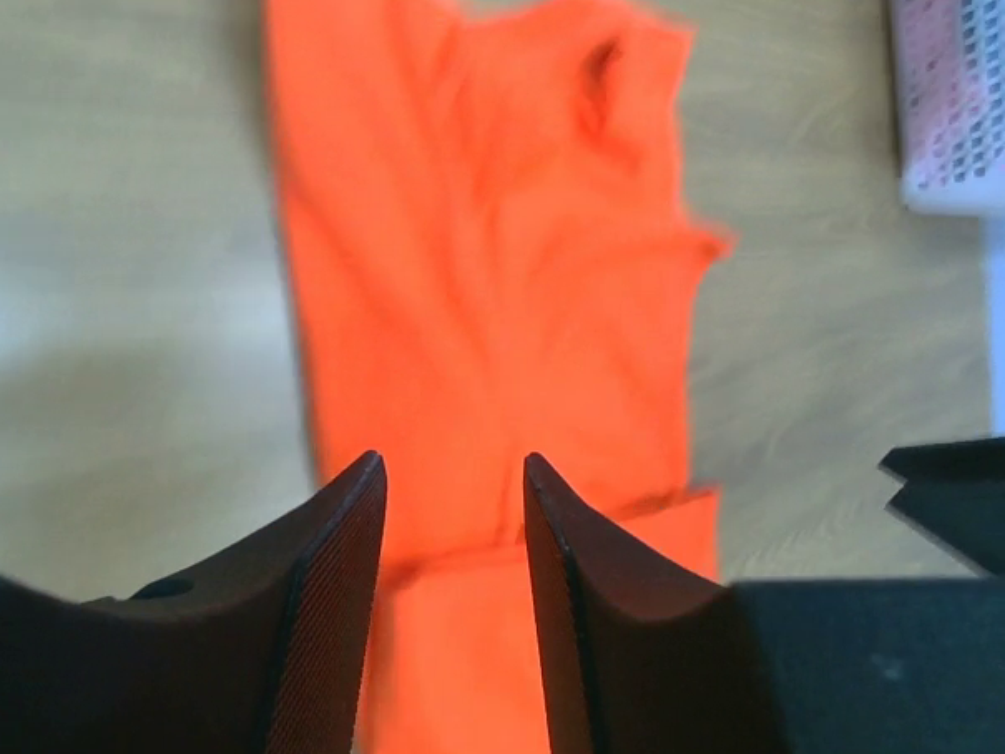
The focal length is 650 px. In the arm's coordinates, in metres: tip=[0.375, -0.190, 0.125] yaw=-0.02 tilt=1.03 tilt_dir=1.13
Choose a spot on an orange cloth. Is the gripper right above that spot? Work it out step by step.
Orange cloth: at (497, 251)
Spot straight below the gripper: (296, 442)
Offset right in the image ≈ 0.088 m
Offset up in the image ≈ 0.080 m
Image right, in the arm's axes = (cos(yaw), sin(yaw)) = (cos(-0.02), sin(-0.02)) = (1.000, -0.020)
Image up, in the arm's axes = (-sin(yaw), cos(yaw)) = (0.020, 1.000)
Move = offset right × image right + offset up × image up = 0.088 × (1.000, -0.020) + 0.080 × (0.020, 1.000) = (0.090, 0.078) m
Target = tip + move = (0.375, -0.190) + (0.090, 0.078) = (0.465, -0.112) m
Distance to move = √(0.090² + 0.078²) = 0.119 m
Lined up (within 0.02 m)? 0.119 ≥ 0.02, so no
